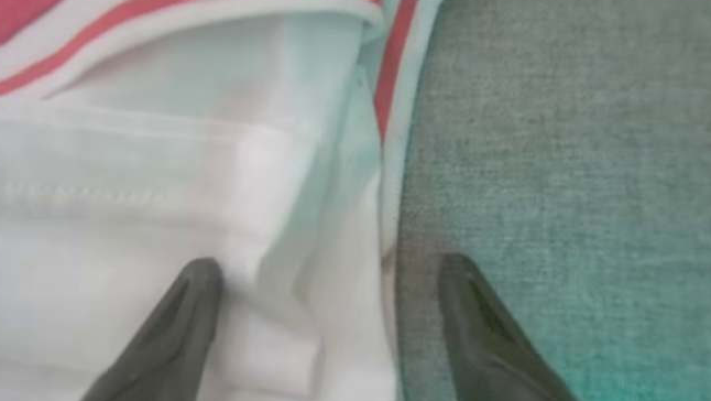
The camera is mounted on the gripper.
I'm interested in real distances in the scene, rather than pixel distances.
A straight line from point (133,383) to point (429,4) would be nine centimetres long.
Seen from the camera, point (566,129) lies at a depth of ten centimetres.
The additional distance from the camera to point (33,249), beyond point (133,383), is three centimetres.
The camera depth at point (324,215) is ten centimetres.
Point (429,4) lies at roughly eleven centimetres from the camera.
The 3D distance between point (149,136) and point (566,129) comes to eight centimetres.
